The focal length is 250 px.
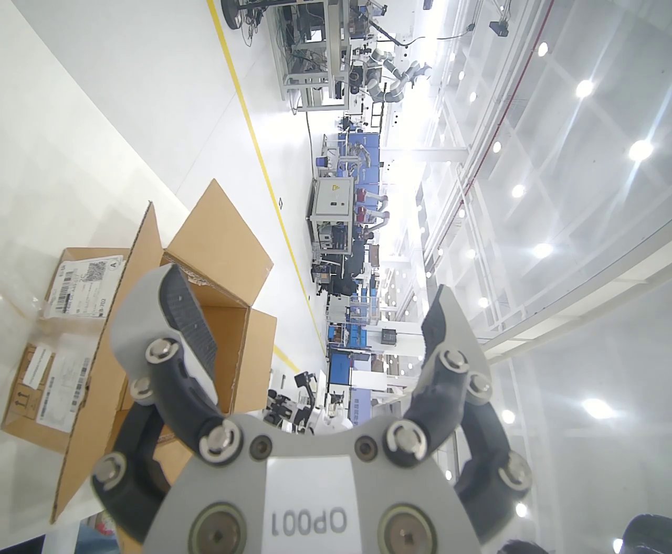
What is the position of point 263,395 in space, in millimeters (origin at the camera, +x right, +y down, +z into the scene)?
(-136, 300, 608)

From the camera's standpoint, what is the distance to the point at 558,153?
12.757 ft

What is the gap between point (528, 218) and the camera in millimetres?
4578

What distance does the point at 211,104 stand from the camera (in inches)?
67.77

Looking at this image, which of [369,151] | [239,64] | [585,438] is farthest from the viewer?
[369,151]

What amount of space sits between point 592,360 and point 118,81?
5.53m

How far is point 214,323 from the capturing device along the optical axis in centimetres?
56.9

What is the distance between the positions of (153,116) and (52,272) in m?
1.32

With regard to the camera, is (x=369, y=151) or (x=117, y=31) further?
(x=369, y=151)

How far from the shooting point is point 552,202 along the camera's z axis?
13.286 feet

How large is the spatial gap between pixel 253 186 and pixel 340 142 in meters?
4.50

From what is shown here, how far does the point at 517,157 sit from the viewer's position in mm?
4840

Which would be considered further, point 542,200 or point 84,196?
point 542,200

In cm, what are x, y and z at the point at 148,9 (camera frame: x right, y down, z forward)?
(-84.7, -130.4, 109.6)

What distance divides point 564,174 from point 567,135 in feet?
2.04

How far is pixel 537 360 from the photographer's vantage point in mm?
4202

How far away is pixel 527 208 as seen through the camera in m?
4.60
